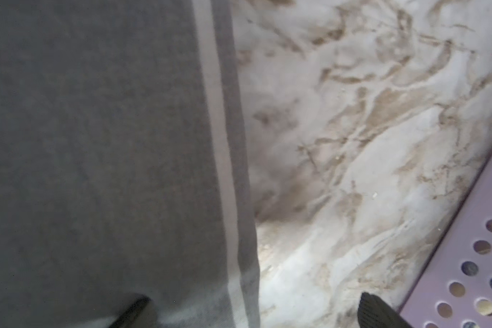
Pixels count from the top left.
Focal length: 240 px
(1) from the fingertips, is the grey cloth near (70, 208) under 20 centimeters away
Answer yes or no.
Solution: yes
